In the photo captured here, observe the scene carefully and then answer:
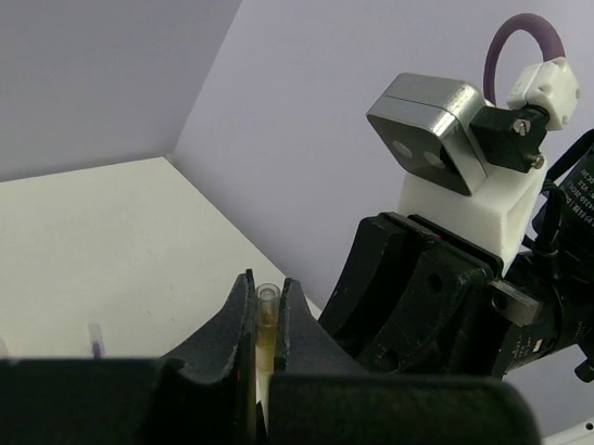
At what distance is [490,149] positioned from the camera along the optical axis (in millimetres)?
151

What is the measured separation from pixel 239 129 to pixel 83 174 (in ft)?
0.978

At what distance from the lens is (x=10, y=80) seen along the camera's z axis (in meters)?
0.541

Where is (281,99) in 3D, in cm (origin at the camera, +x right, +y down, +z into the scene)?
(-2.8, -22.6, 78.7)

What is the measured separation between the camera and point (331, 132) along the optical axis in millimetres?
759

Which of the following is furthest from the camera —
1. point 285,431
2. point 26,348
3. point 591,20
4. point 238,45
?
point 238,45

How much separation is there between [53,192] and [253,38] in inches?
17.18

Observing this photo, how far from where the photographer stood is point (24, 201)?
0.622 meters

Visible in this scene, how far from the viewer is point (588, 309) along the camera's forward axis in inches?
8.34

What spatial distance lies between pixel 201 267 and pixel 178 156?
0.323 metres

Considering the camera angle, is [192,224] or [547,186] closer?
[547,186]

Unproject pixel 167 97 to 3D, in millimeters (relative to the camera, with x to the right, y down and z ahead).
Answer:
(-242, -234, 797)

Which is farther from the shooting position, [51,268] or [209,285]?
[209,285]

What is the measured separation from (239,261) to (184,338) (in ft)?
0.716

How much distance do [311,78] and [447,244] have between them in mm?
640

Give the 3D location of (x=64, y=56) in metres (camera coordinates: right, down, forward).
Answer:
(-0.316, -0.225, 0.577)

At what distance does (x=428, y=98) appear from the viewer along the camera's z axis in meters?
0.155

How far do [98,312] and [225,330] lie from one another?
533 mm

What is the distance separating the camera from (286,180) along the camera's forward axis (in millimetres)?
825

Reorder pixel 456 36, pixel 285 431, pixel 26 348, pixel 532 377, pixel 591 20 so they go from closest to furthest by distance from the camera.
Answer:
1. pixel 285 431
2. pixel 26 348
3. pixel 591 20
4. pixel 456 36
5. pixel 532 377

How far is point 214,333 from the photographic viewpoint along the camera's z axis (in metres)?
0.092

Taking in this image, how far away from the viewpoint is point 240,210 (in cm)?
89.2
